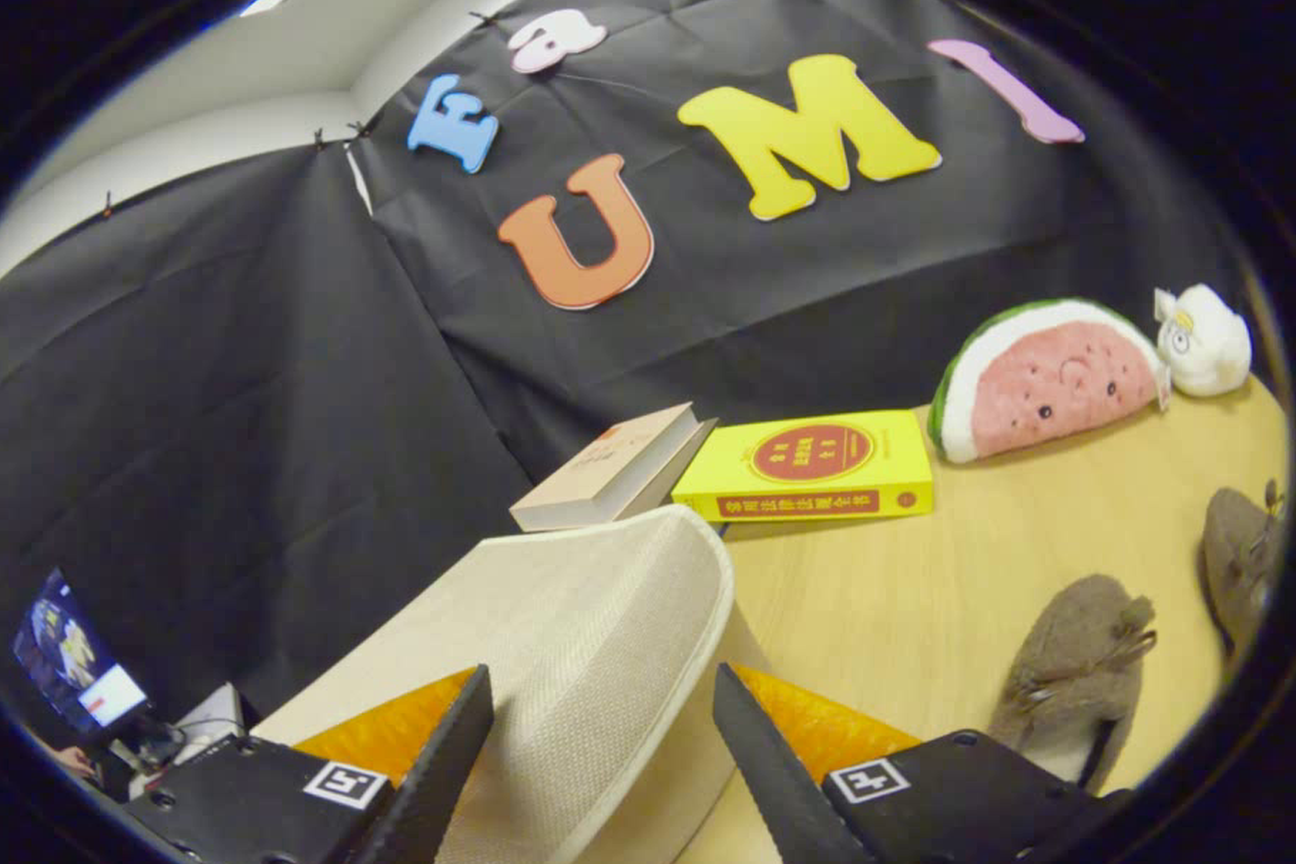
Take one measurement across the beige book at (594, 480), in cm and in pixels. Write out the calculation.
Physical size ≈ 27.1 cm
Edge pixels: (511, 511), (702, 441)
Size in the image = √((702 - 511)² + (511 - 441)²) = 203 px
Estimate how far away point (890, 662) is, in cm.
23.8
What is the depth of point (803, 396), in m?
0.738
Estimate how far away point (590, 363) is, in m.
0.929
